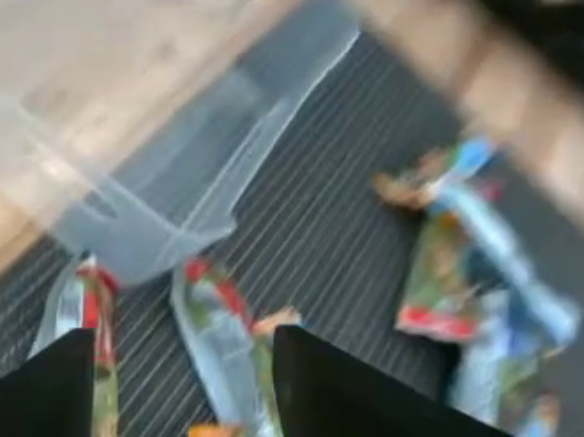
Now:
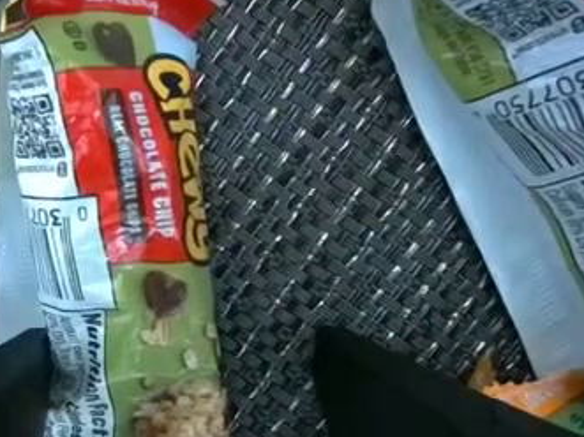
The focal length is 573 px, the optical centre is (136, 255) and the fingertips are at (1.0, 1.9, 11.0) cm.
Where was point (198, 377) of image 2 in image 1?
[114, 402]
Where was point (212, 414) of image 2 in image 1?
[112, 426]
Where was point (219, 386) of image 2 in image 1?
[120, 410]
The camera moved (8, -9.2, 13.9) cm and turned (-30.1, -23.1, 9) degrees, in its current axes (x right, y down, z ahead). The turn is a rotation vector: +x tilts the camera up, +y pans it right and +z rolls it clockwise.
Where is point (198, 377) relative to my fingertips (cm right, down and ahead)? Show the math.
Match in image 1: (114, 402)
Lens distortion: small
Without the rotation = (114, 402) rotated by (30.1, 23.1, -9) degrees = (361, 72)
Disparity in y = 72 - 377 = -305 px
Pixels from centre = 72 - 255 = -183 px
Depth = (focal length · move down - pixels from centre · move ahead) / disparity = (573 · (-9.2) - (-183) · 13.9) / (-305) = (-5271.6 - (-2543.7)) / (-305) = -2727.9 / (-305) = 8.9 cm
Right of the camera = (x - centre x) · depth / focal length = (198 - 136) · 8.9 / 573 = 1.0 cm
Down from the camera = (y - centre y) · depth / focal length = (377 - 255) · 8.9 / 573 = 1.9 cm
From the fingertips = (right, down, depth) - fingertips = (1.0, 1.9, 8.9) - (1.0, 1.9, 11.0) = (0.0, 0.0, -2.1) cm
Between the fingers? yes
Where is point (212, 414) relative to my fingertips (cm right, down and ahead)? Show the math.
Match in image 1: (112, 426)
Lens distortion: small
Without the rotation = (112, 426) rotated by (30.1, 23.1, -9) degrees = (360, 97)
Disparity in y = 97 - 414 = -317 px
Pixels from centre = 97 - 255 = -158 px
Depth = (focal length · move down - pixels from centre · move ahead) / disparity = (573 · (-9.2) - (-158) · 13.9) / (-317) = (-5271.6 - (-2196.2)) / (-317) = -3075.4 / (-317) = 9.7 cm
Right of the camera = (x - centre x) · depth / focal length = (212 - 136) · 9.7 / 573 = 1.3 cm
Down from the camera = (y - centre y) · depth / focal length = (414 - 255) · 9.7 / 573 = 2.7 cm
From the fingertips = (right, down, depth) - fingertips = (1.3, 2.7, 9.7) - (1.0, 1.9, 11.0) = (0.3, 0.8, -1.3) cm
Between the fingers? yes
